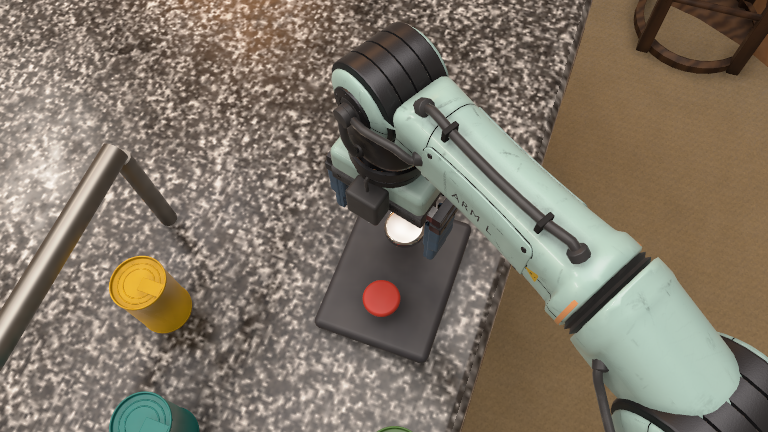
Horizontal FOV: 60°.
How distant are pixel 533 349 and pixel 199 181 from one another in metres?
1.067

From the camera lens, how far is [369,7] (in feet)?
3.044

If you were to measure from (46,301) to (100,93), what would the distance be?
286 mm

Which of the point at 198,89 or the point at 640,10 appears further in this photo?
the point at 640,10

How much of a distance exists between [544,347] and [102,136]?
1159 mm

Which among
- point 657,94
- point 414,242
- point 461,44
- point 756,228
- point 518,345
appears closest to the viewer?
point 414,242

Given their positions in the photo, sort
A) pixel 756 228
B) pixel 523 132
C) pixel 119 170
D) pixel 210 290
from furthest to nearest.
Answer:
pixel 756 228, pixel 523 132, pixel 210 290, pixel 119 170

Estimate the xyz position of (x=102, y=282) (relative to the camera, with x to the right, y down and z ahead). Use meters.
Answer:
(-0.324, 0.077, 0.771)

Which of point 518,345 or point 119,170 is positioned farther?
point 518,345

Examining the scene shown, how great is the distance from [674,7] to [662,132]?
1.514ft

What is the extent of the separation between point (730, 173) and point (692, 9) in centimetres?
57.2

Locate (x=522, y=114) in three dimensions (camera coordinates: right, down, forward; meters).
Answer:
(0.175, -0.128, 0.844)

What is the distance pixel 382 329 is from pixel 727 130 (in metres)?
1.543

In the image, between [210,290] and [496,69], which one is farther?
[496,69]

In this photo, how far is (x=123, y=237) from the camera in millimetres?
794

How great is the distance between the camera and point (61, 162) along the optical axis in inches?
33.12

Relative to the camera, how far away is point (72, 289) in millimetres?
768

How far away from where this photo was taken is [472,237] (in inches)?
30.55

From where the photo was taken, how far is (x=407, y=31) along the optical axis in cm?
44.7

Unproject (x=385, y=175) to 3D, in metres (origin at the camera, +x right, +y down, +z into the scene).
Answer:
(0.001, -0.032, 0.521)

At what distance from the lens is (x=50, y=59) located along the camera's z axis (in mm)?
911

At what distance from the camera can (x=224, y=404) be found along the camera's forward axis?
0.707 m

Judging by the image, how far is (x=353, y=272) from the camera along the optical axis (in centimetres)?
74.2
